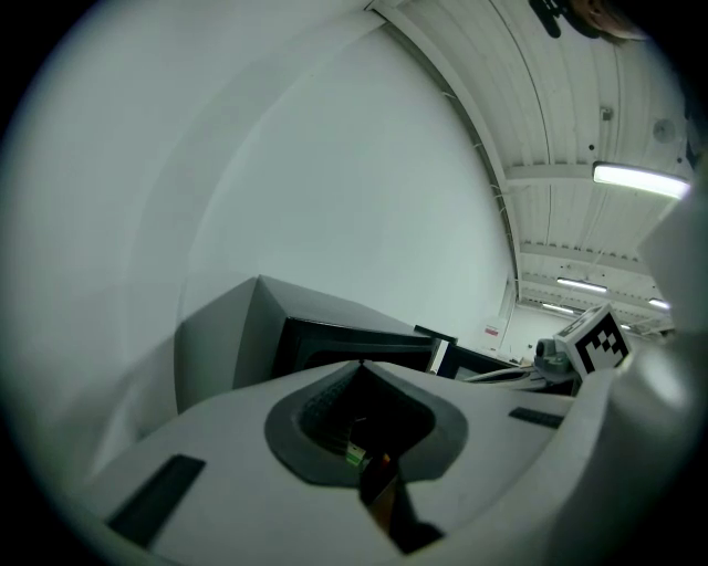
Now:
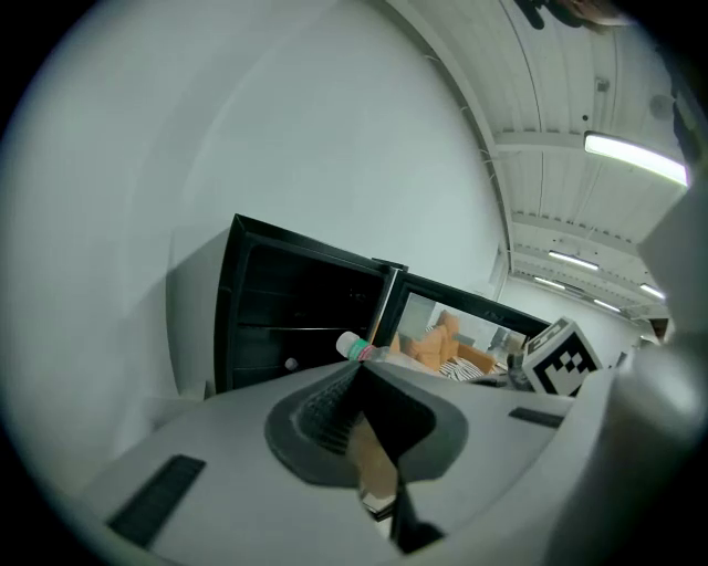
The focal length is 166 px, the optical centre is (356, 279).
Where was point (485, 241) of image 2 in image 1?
[495, 275]
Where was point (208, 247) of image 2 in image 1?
[225, 299]
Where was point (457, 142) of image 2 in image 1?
[471, 180]
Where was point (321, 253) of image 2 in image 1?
[383, 346]
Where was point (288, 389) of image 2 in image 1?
on the gripper
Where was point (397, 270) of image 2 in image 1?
[448, 344]
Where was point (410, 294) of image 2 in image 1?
[459, 368]
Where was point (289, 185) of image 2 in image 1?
[318, 234]
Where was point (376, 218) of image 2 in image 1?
[402, 266]
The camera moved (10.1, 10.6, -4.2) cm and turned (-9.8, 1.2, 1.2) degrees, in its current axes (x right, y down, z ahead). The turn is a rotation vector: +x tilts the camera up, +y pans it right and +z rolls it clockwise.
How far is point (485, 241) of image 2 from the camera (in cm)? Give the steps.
In image 1: (495, 275)
Lens distortion: too large to triangulate
Estimated depth: about 203.7 cm
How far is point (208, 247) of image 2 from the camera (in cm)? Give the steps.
In image 1: (225, 299)
Lens distortion: too large to triangulate
Estimated depth: about 42.5 cm
